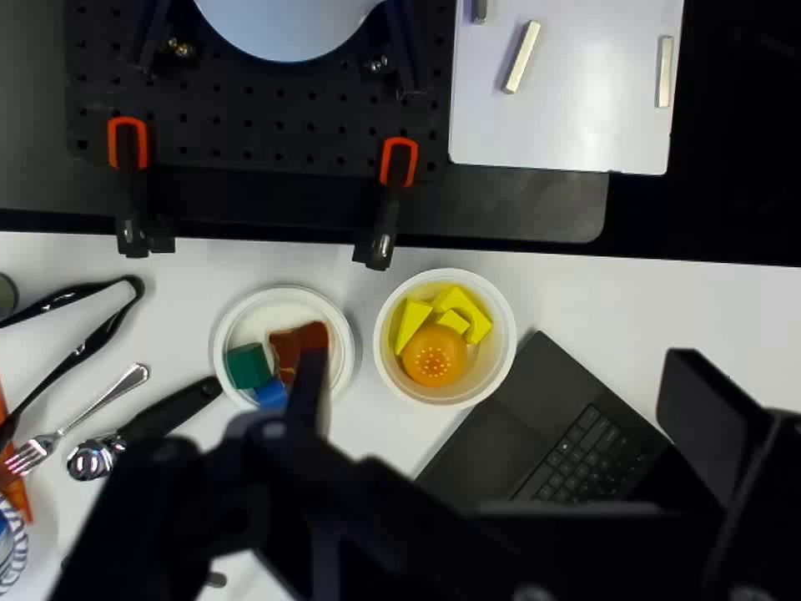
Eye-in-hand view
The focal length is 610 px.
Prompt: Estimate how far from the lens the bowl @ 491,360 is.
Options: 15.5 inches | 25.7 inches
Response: 25.7 inches

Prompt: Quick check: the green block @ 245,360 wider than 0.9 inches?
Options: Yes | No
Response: Yes

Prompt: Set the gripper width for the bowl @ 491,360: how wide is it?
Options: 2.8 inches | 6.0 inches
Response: 6.0 inches

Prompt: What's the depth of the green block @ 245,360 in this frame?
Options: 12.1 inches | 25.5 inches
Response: 25.5 inches

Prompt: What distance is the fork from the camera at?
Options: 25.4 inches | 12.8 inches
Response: 25.4 inches

